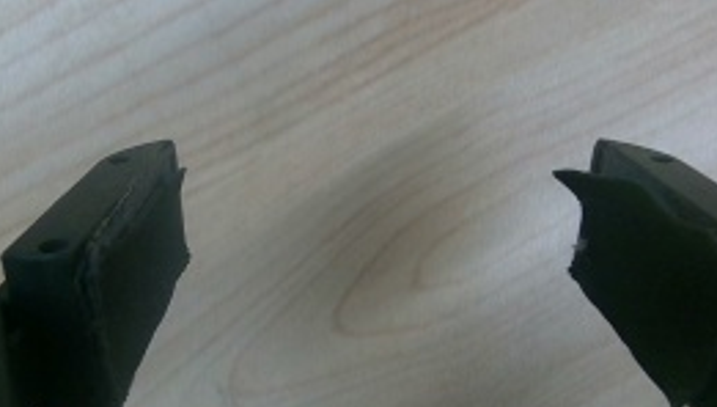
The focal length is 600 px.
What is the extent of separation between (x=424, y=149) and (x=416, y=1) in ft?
0.113

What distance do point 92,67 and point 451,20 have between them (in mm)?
85

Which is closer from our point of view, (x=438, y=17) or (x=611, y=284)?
(x=611, y=284)

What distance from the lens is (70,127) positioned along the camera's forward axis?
139 mm

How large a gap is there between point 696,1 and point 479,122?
5.7 centimetres

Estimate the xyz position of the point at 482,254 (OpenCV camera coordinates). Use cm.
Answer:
(2.9, 1.2, 14.3)

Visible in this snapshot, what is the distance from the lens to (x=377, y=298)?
0.472 feet

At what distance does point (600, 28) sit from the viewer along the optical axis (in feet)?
0.457

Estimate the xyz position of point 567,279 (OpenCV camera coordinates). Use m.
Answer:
(0.050, 0.018, 0.144)

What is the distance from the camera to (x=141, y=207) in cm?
9.0

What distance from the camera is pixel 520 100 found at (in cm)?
14.0

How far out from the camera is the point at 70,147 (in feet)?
0.458

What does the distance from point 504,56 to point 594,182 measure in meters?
0.049

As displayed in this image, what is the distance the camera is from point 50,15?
5.39 inches

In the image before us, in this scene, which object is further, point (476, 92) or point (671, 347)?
point (476, 92)

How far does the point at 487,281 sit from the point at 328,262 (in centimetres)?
3.8

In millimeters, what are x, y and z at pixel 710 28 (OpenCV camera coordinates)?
(82, -41, 140)

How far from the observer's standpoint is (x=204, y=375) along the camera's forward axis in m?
0.145

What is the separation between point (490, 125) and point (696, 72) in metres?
0.050

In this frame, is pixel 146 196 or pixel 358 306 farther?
pixel 358 306

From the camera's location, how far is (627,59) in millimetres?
140
